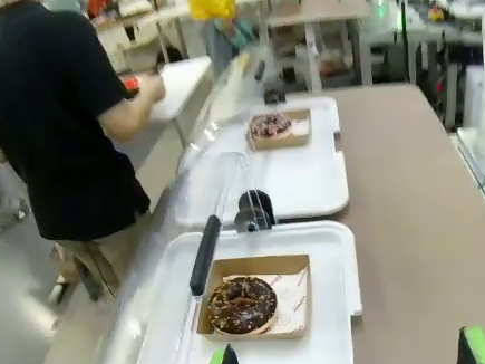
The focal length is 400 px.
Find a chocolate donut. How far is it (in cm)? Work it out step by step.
Location: (243, 304)
Endpoints: (209, 305), (275, 305)
Span in pixels = 275 − 209 = 66 px
Actual span ≈ 9.0 cm
Depth = focal length × actual span ÷ span in pixels = 400 × 9.0 ÷ 66 = 54.5 cm
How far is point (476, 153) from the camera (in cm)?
111.2
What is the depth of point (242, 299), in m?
0.536
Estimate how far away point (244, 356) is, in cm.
47.2
